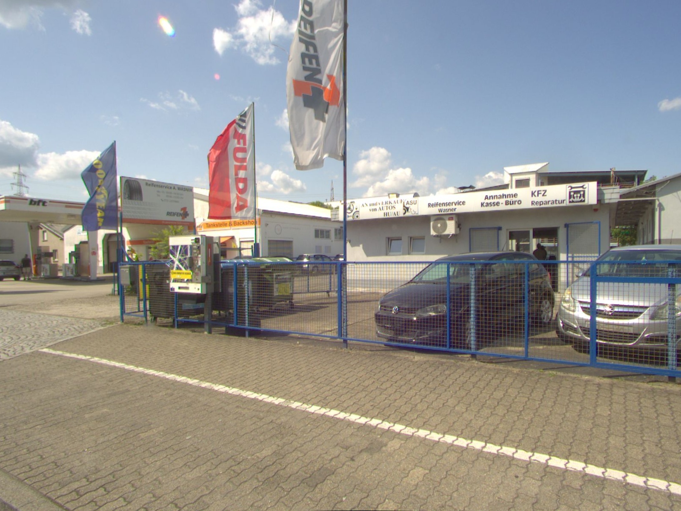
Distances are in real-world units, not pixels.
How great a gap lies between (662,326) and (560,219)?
8970 millimetres

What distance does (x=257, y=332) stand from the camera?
803cm

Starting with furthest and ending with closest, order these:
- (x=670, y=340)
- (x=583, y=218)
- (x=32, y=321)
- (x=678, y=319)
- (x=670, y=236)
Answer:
(x=670, y=236) → (x=583, y=218) → (x=32, y=321) → (x=670, y=340) → (x=678, y=319)

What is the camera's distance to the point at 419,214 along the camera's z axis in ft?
48.9

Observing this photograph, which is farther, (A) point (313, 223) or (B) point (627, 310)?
(A) point (313, 223)

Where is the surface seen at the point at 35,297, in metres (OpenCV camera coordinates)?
(-12.05, 1.58, 17.11)

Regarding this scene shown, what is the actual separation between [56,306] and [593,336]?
1429 centimetres

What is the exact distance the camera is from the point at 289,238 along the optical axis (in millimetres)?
32893

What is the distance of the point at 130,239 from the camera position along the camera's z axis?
39540mm

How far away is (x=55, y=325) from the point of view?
9.39 metres

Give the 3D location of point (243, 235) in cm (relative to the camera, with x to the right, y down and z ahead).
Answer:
(-715, -144, 3145)

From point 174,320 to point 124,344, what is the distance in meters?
3.38

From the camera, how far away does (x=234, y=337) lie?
7433 millimetres

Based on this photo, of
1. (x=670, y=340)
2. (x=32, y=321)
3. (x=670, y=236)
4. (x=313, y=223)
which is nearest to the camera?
(x=670, y=340)

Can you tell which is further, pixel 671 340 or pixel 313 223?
pixel 313 223

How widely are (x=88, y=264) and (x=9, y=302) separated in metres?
16.0

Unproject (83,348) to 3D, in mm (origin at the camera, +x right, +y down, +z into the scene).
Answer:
(-4217, 1472, 7058)

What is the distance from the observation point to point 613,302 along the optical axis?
5108mm

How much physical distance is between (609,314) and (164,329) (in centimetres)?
764

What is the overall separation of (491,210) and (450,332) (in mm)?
9148

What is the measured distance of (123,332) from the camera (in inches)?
325

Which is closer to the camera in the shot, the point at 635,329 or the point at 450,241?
the point at 635,329

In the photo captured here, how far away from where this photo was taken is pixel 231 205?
42.4 feet
